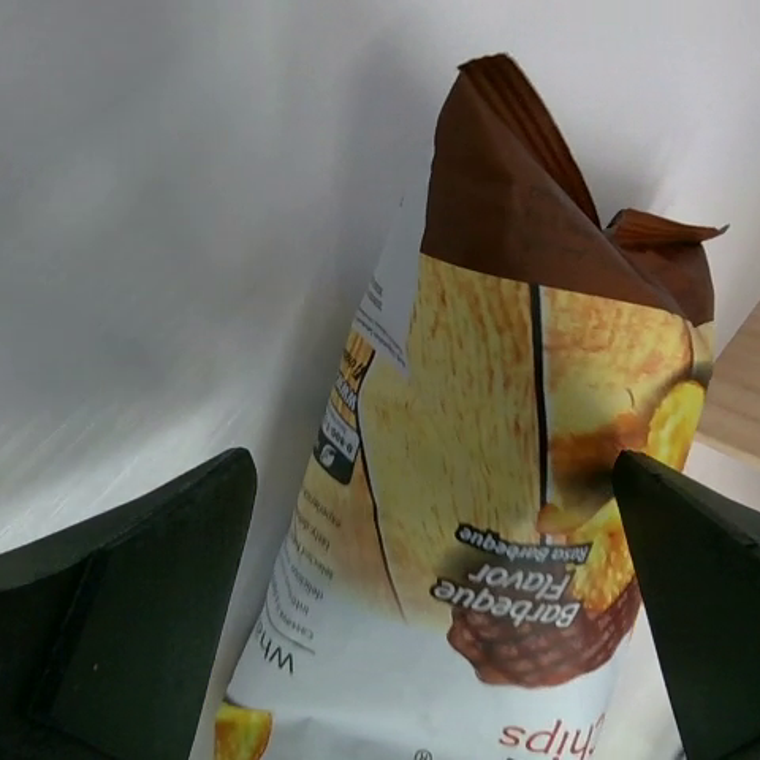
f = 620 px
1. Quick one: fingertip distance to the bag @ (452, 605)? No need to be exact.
4 centimeters
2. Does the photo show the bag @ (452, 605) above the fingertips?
no
